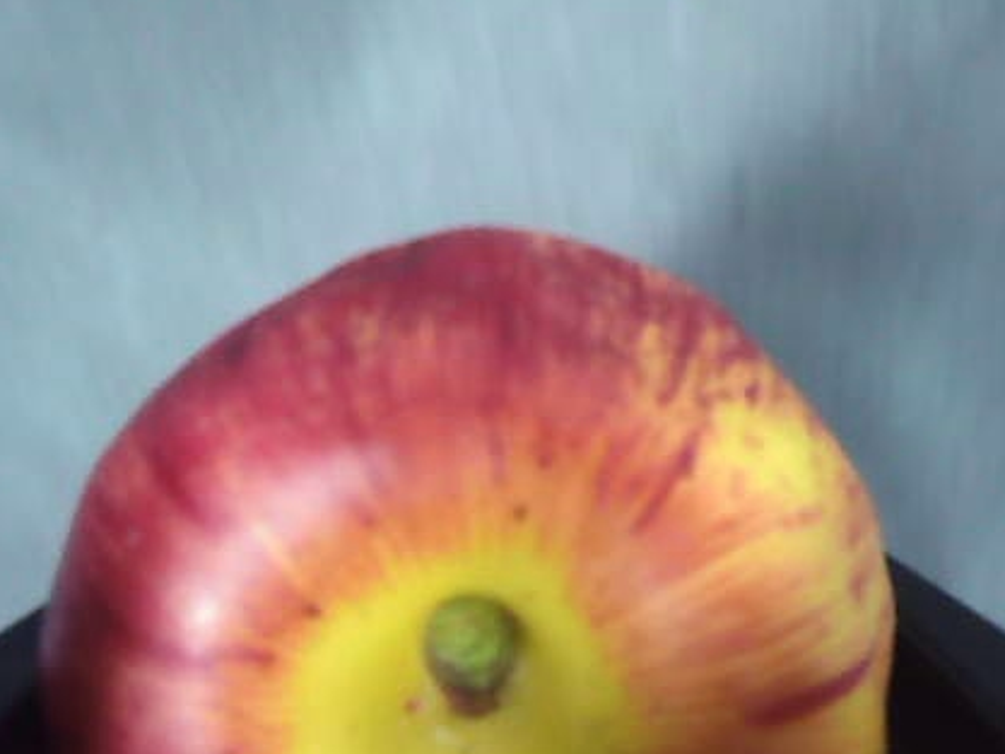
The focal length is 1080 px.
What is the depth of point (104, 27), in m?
0.30
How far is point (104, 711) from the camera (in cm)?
7.6
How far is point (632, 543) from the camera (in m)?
0.07
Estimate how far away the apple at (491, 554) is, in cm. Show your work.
Physical span ≈ 6.1 cm
Endpoints: (63, 554), (883, 554)
Span in pixels = 883 − 63 = 820 px
Depth = focal length × physical span ÷ span in pixels = 1080 × 6.1 ÷ 820 = 8.0 cm
